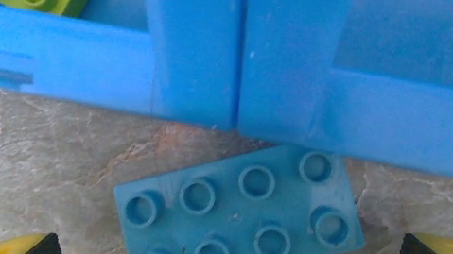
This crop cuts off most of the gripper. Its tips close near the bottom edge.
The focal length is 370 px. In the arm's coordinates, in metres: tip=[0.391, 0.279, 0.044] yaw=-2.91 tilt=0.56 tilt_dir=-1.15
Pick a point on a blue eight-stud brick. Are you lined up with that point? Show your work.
Blue eight-stud brick: at (238, 228)
Spot straight below the gripper: (231, 245)
Error right in the picture: about 0.002 m
Error up in the picture: about 0.004 m
Picture right, in the arm's axes = (cos(yaw), sin(yaw)) = (cos(-2.91), sin(-2.91)) = (-0.973, -0.230)
Picture up, in the arm's axes = (-sin(yaw), cos(yaw)) = (0.230, -0.973)
Move = error right * picture right + error up * picture up = 0.002 * (-0.973, -0.230) + 0.004 * (0.230, -0.973) = (-0.001, -0.004) m
Goal = tip + move = (0.391, 0.279) + (-0.001, -0.004) = (0.390, 0.275) m
Length of the move = sqrt((-0.001)^2 + (-0.004)^2) = 0.004 m
Lined up (within 0.02 m)? 0.004 < 0.02, so yes
